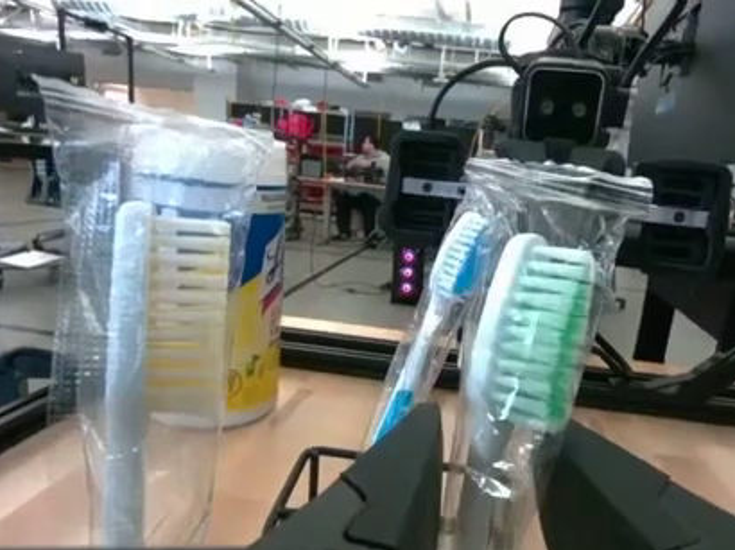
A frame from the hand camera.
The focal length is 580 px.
Query: From the fingertips, how far forward (along the gripper axis) is the toothbrush at pixel column 458, row 248?
Result: About 9.5 centimeters
Query: Looking through the gripper camera, what's the vertical distance between the gripper's aim line and the toothbrush at pixel column 458, row 248?
Result: 1.4 centimeters up
